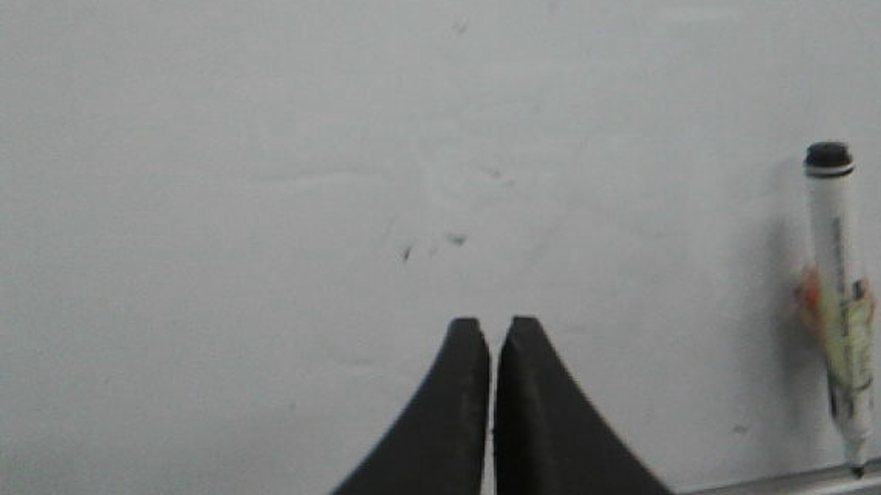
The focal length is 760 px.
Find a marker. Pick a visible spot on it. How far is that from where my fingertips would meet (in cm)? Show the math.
Where the fingertips would meet: pixel (492, 372), depth ≈ 11.6 cm
Marker: pixel (844, 303), depth ≈ 25.4 cm
Ahead = object depth - fingertip depth = 25.4 - 11.6 = 13.8 cm
Right of the fingertips ≈ 11.6 cm
Down from the fingertips ≈ 1.6 cm
Distance = √(ahead² + right² + down²) = √(13.8² + 11.6² + 1.6²) = 18.1 cm
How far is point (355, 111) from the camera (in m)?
0.222
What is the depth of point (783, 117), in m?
0.251
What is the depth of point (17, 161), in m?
0.207
